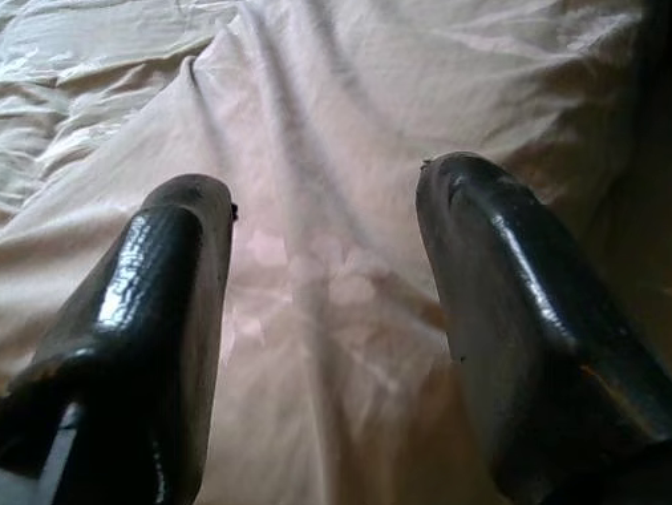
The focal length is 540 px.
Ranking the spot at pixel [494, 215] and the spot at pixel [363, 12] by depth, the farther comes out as the spot at pixel [363, 12].
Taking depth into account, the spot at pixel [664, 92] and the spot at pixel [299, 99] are 316 mm apart.
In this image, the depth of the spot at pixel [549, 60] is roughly 337 mm.
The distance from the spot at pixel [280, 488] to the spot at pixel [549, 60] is 292 mm.
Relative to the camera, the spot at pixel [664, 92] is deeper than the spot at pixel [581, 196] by 154 mm.
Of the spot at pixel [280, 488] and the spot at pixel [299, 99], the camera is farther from the spot at pixel [299, 99].
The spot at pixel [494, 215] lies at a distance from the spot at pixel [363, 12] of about 404 mm.
